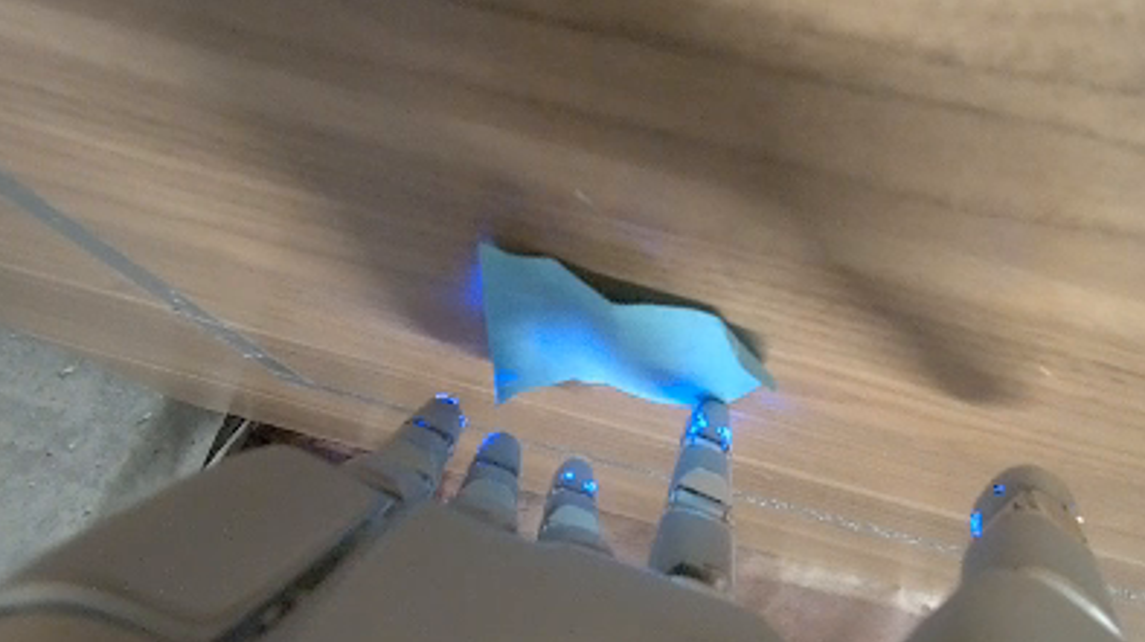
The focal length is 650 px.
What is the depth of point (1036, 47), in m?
0.069
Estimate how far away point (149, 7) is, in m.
0.097
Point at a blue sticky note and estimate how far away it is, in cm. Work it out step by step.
Location: (597, 341)
Endpoints: (479, 315), (757, 389)
Span in pixels = sqrt((757 - 479)^2 + (389 - 315)^2) = 288 px
Real span: about 7.3 cm
Distance = focal length * real span / span in pixels = 650 * 7.3 / 288 = 16.5 cm
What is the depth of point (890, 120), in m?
0.082
